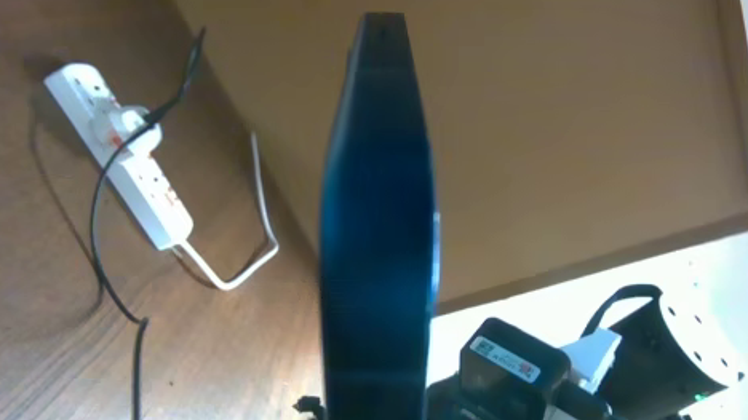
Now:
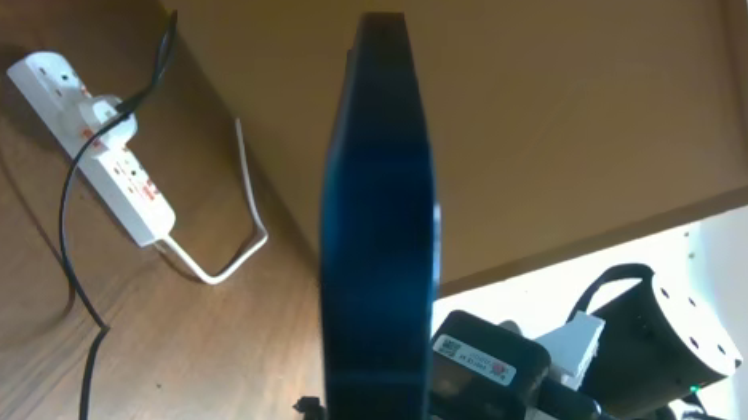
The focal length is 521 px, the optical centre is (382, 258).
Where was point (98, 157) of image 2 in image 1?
[124, 163]
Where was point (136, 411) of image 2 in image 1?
[150, 406]
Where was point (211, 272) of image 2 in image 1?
[224, 278]
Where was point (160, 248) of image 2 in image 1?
[177, 253]
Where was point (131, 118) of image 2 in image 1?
[157, 128]
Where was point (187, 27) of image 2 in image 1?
[209, 45]
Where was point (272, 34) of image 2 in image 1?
[290, 54]
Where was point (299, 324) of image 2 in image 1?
[306, 333]
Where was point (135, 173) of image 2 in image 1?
[157, 180]
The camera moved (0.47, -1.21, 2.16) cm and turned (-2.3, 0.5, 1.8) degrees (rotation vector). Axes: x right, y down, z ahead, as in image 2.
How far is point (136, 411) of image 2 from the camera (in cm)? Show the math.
Match in image 1: (150, 406)
Lens distortion: small
Corrected for the turn = (150, 406) rotated by (2.3, -0.5, -1.8) degrees = (151, 391)
Parallax in y = 391 − 411 = -20 px
Pixels from centre = 391 − 258 = 133 px
Depth = (focal length × move down − pixels from centre × move ahead) ÷ parallax = (521 × (-1.21) − 133 × 2.16) ÷ (-20) = (-630.41 − 287.28) ÷ (-20) = -917.69 ÷ (-20) = 45.9 cm
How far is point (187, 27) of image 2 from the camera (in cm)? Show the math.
Match in image 1: (209, 45)
Lens distortion: small
Corrected for the turn = (209, 45) rotated by (2.3, -0.5, -1.8) degrees = (194, 25)
Parallax in x = 194 − 187 = 7 px, too small to triangulate
Depth by eye ≈ 84.3 cm
